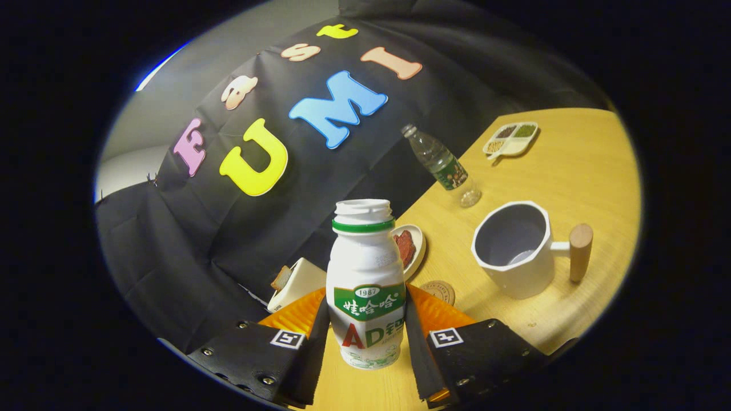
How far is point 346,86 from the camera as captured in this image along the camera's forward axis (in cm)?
59.2

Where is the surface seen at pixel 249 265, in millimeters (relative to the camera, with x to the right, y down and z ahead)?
(-588, 293, 741)

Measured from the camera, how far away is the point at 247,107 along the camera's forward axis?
58.0cm

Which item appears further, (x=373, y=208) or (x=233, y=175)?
(x=233, y=175)

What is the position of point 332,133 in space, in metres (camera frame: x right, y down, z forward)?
(-0.146, -0.341, 0.639)

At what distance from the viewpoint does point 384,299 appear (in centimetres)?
10.2

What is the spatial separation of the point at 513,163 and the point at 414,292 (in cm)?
40.1

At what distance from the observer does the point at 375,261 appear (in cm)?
10.3

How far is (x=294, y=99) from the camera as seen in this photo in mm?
593

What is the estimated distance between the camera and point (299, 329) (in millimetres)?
77

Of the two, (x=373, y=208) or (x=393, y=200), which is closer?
(x=373, y=208)

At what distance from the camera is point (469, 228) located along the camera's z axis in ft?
0.97

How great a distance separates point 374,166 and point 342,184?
14.0 centimetres

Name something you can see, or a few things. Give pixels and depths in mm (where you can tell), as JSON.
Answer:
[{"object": "white faceted cup", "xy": [514, 251]}, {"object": "white square container", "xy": [297, 282], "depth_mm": 410}, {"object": "small round brown coaster", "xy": [441, 291]}, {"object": "white divided tray", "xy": [511, 138]}, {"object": "light wooden table", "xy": [577, 171]}, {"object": "small white dish", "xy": [412, 246]}]

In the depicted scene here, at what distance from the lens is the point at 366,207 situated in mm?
104

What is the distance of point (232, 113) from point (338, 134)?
576 mm

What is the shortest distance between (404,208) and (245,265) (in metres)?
0.81

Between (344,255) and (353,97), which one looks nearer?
(344,255)
